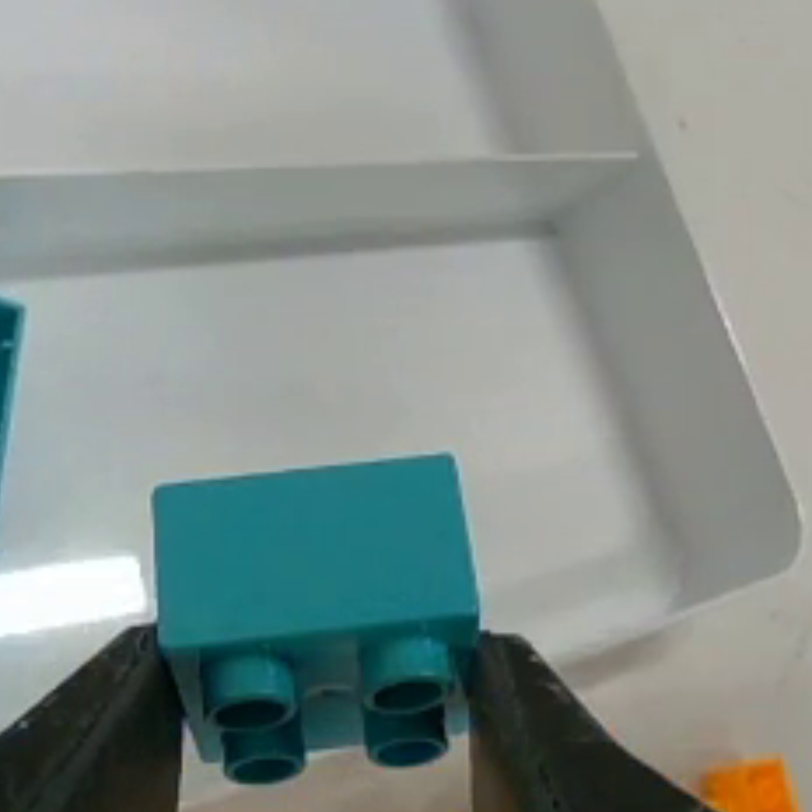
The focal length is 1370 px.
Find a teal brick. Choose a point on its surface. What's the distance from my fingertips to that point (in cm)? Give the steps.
Where the fingertips would meet: at (345, 662), depth ≈ 14.9 cm
Teal brick: at (309, 589), depth ≈ 13.4 cm
Ahead = object depth - fingertip depth = 13.4 - 14.9 = -1.5 cm
Right of the fingertips ≈ -0.3 cm
Down from the fingertips ≈ -0.9 cm
Straight-line distance = √(ahead² + right² + down²) = √((-1.5)² + (-0.3)² + (-0.9)²) = 1.8 cm
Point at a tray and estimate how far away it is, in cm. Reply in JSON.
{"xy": [666, 376], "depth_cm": 32.1}
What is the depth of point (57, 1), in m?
0.269
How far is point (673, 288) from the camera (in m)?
0.314
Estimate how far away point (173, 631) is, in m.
0.131
